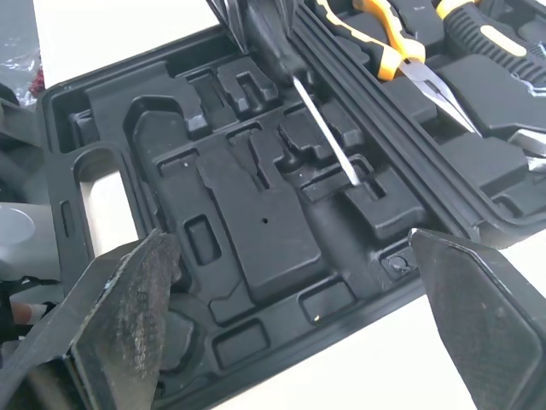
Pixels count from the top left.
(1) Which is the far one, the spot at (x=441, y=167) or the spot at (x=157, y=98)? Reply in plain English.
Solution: I think the spot at (x=157, y=98).
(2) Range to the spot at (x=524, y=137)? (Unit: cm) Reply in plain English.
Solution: It's 17.5cm away.
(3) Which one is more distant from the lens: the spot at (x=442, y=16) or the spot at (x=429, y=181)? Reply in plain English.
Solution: It's the spot at (x=442, y=16).
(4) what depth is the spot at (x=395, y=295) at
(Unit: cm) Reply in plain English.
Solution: Estimated at 13.7cm.
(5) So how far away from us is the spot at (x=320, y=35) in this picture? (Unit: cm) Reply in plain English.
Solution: Somewhere near 23.1cm.
